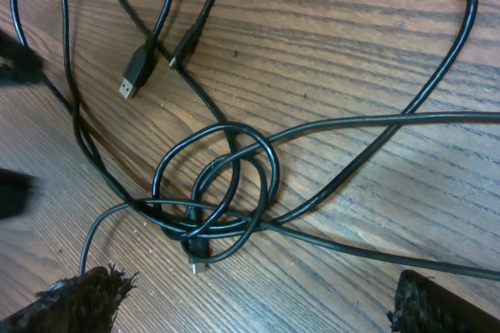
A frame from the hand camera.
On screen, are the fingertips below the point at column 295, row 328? no
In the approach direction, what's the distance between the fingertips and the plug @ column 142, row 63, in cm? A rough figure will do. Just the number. 17
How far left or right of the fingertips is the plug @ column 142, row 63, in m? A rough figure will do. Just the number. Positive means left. +0.09
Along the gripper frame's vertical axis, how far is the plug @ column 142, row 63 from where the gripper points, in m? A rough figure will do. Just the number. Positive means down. -0.05
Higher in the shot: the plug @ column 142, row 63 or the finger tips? the plug @ column 142, row 63
